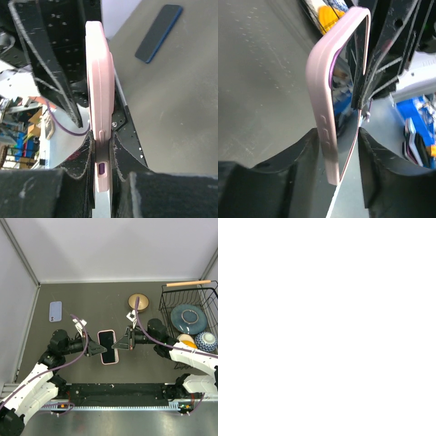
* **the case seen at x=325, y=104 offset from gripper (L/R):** left 0.6cm
